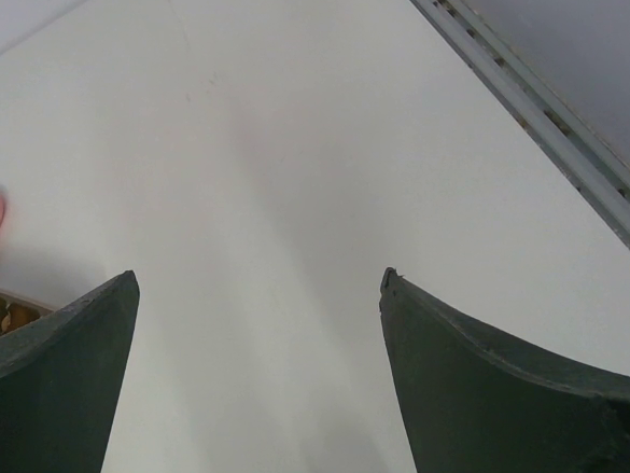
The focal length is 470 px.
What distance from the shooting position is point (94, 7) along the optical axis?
583 mm

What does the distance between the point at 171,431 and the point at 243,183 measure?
223 mm

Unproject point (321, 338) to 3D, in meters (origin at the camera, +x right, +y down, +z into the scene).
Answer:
(0.004, 0.080, 0.367)

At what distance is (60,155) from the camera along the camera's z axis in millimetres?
500

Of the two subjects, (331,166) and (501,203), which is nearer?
(501,203)

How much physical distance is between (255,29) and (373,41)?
5.25 inches

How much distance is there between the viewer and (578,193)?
369 mm

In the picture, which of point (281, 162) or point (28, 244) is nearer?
point (281, 162)

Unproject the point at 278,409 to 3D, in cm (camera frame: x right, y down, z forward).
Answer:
(-2.9, 13.2, 35.5)

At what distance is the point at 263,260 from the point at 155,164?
0.544 feet

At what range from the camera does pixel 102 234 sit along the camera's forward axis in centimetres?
44.8

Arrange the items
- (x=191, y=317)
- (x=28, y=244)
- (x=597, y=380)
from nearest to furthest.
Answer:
(x=597, y=380), (x=191, y=317), (x=28, y=244)

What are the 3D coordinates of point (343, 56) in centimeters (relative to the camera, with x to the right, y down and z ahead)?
(2.6, -17.8, 46.2)

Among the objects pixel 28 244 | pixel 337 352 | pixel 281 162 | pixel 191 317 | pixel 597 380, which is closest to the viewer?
pixel 597 380

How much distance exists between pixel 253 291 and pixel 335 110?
0.187 metres

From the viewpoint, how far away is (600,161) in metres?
0.415

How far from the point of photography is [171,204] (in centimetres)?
44.3

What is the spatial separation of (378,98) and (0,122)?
18.56 inches

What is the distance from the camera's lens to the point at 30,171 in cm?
50.2

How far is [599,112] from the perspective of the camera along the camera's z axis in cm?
41.3

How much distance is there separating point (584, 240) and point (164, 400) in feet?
1.132

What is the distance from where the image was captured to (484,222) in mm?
375

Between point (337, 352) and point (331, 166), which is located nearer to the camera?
point (337, 352)
